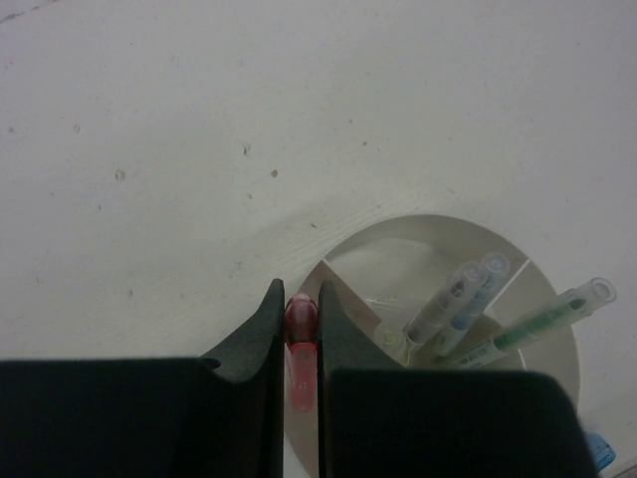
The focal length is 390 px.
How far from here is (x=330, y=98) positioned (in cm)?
29.3

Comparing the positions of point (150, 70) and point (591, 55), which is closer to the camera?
point (150, 70)

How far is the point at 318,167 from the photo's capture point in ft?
0.936

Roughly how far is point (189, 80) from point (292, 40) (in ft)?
0.274

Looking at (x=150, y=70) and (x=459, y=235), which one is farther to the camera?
(x=150, y=70)

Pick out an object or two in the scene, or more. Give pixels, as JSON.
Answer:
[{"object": "pink marker", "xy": [301, 369]}]

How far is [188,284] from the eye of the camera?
10.52 inches

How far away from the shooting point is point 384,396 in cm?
4.3

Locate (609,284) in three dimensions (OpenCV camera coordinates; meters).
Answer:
(0.209, 0.031, 0.282)

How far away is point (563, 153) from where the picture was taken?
30.3 cm

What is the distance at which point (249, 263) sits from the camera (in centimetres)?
27.2

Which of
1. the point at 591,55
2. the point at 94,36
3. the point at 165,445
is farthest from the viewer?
the point at 591,55

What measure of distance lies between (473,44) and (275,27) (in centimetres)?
15.8

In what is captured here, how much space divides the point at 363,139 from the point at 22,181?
24.3 centimetres

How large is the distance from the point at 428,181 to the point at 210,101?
17.3 cm

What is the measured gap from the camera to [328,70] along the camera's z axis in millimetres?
296

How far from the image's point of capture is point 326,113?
0.955 ft

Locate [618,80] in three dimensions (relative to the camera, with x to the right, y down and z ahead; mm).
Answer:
(241, -133, 315)
